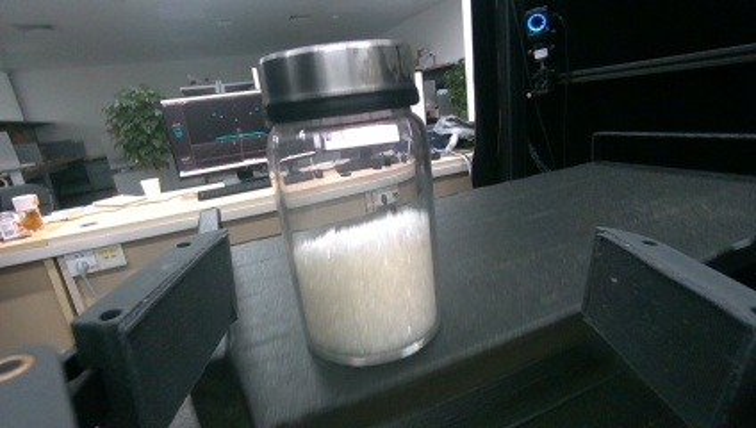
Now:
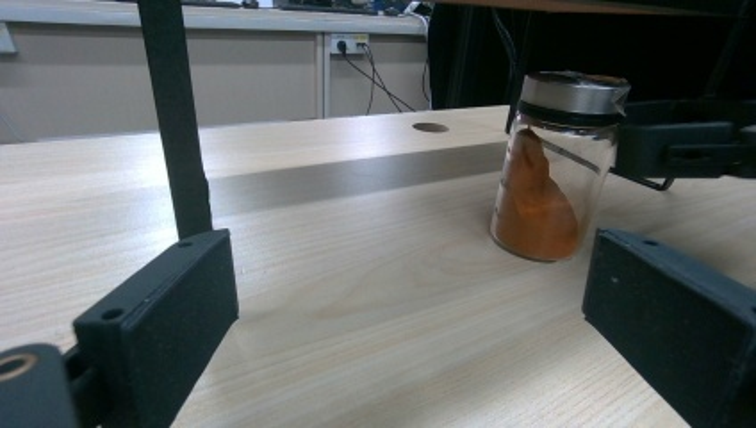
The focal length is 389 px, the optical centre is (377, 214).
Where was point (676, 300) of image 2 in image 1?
on the gripper
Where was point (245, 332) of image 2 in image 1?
out of view
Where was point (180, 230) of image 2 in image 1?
out of view
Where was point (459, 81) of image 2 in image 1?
hidden
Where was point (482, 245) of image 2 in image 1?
out of view
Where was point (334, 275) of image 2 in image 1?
out of view
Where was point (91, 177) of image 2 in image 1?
out of view
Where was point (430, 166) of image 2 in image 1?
out of view
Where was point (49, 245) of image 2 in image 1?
out of view
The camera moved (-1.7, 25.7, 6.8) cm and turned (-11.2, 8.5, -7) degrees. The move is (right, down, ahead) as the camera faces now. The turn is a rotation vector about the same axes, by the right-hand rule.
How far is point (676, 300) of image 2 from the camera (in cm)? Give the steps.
Match in image 1: it moves with the camera, so can't triangulate
Depth by eye ≈ 6.8 cm
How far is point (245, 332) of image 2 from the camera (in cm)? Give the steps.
Match in image 1: out of view, so can't triangulate
Depth by eye ≈ 17.8 cm
